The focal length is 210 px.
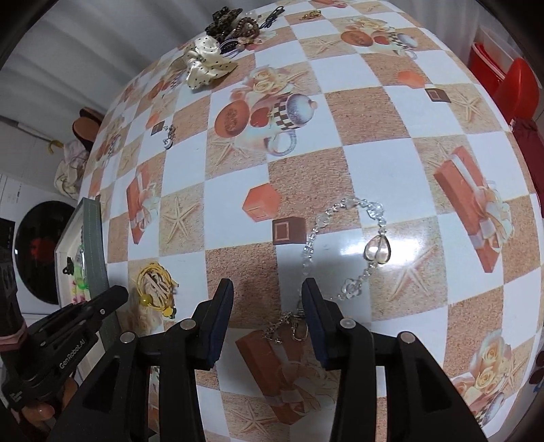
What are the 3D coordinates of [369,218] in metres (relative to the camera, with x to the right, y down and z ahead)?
(0.073, -0.010, 0.135)

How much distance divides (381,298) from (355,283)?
0.022 m

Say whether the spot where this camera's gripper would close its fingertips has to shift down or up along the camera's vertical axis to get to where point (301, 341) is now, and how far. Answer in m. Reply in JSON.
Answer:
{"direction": "down", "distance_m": 0.043}

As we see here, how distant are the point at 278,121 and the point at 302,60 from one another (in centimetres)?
10.3

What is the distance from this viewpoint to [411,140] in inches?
5.07

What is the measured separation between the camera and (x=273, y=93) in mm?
184

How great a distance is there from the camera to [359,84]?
5.99 inches

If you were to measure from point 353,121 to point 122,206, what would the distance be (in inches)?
11.73

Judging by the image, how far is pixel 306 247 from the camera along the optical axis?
0.484 feet

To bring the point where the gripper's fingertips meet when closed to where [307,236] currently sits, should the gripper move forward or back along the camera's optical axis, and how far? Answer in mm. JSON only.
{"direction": "forward", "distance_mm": 19}

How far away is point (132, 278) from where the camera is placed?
211 millimetres

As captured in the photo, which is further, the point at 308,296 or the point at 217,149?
the point at 217,149

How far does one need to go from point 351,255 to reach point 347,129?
0.337 feet

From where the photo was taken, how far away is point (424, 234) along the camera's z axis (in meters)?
0.118

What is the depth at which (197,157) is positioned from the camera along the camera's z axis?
0.202m

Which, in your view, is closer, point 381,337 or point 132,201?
point 381,337

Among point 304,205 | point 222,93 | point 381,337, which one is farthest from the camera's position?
point 222,93

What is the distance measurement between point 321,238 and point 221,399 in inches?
6.83

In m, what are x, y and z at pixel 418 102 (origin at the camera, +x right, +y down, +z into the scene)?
(0.142, -0.121, 0.128)

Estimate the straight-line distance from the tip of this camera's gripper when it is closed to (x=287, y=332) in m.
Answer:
0.042

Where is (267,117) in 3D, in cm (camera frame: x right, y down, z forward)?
(0.1, -11.0, 18.0)

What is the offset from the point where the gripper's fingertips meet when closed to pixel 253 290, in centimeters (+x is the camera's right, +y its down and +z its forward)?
(-1.1, 0.8, 2.7)

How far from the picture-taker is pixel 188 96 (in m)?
0.238

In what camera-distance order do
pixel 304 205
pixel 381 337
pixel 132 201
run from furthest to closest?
1. pixel 132 201
2. pixel 304 205
3. pixel 381 337

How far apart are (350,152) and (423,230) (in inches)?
3.21

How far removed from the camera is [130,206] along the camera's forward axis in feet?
0.770
